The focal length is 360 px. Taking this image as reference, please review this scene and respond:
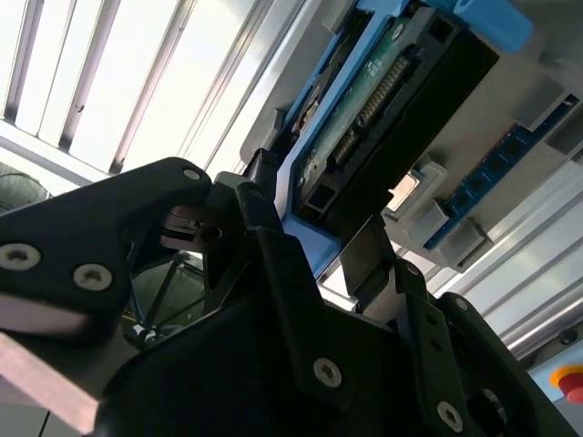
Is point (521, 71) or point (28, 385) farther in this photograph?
point (521, 71)

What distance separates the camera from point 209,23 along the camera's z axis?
0.23 metres

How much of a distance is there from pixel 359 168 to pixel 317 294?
0.150 ft

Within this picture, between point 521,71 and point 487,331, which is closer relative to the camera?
point 487,331

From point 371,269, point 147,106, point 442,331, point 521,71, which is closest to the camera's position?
point 442,331

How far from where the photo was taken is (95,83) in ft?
0.82

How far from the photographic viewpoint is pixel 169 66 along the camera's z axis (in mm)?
244

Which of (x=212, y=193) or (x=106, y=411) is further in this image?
(x=212, y=193)

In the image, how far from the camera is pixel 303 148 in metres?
0.14

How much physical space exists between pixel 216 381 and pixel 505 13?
95mm

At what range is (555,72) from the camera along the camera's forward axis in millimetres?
110

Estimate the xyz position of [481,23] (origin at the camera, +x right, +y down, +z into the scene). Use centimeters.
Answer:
(4.3, -4.3, 8.0)

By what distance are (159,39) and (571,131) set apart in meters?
0.28

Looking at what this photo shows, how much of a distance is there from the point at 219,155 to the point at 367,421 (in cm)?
23.6

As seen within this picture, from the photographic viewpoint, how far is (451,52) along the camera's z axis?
0.09 metres

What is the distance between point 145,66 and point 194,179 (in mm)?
184

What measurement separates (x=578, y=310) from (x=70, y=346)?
17.22 inches

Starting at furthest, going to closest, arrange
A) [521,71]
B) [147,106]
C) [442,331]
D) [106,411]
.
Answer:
[147,106] → [521,71] → [442,331] → [106,411]

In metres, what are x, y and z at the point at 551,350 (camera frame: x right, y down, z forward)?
(0.261, 0.133, 0.356)

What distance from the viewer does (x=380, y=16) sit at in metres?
0.12

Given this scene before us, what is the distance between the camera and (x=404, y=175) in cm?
11.2

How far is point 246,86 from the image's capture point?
0.25 m

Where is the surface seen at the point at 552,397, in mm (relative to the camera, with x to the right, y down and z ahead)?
(269, 185, 366)
